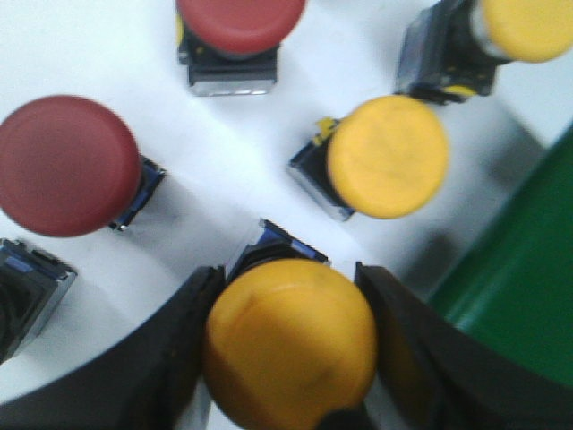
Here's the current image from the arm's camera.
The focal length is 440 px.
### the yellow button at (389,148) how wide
I'd estimate 1.5 inches.

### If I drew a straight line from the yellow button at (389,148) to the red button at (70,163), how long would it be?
It's about 3.5 inches.

